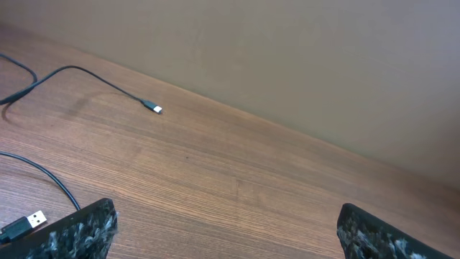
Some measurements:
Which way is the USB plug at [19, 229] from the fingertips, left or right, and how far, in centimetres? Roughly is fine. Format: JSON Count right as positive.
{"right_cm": -19}
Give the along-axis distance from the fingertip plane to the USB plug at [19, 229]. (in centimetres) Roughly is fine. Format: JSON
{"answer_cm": 8}
